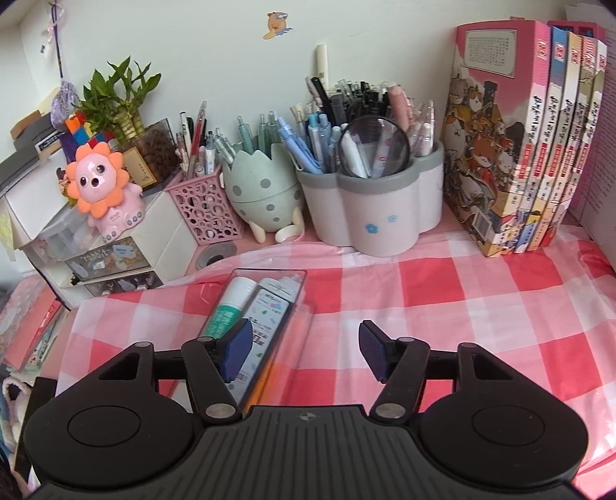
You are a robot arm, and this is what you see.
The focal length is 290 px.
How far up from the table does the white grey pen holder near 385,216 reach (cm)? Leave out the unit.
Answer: 8.5
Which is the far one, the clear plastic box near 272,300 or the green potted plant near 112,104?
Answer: green potted plant
